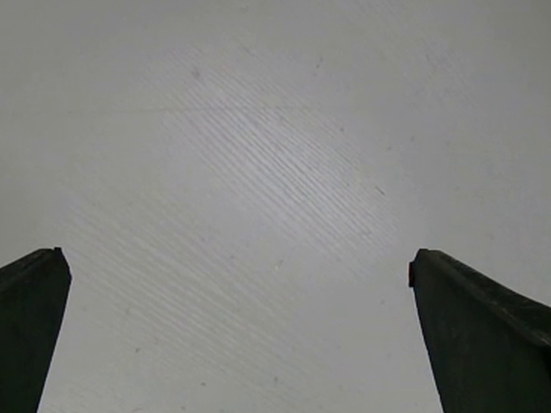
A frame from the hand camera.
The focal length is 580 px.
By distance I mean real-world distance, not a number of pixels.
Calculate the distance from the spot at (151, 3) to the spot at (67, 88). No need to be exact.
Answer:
3in.
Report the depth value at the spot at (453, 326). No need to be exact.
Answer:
5in.
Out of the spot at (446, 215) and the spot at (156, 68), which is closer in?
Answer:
The spot at (156, 68).
